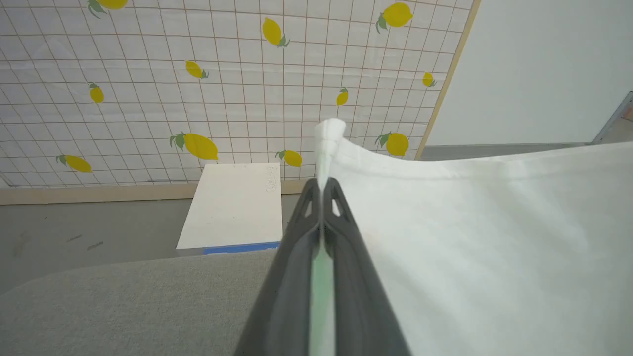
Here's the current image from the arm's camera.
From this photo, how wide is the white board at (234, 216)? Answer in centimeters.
21.8 centimeters

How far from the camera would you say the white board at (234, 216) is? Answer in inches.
22.6 inches

